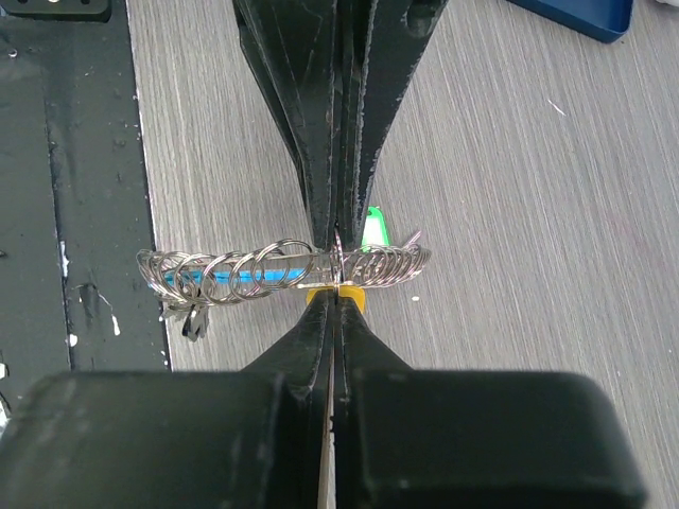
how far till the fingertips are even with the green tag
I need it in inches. 5.3 inches
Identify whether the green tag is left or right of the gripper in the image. right
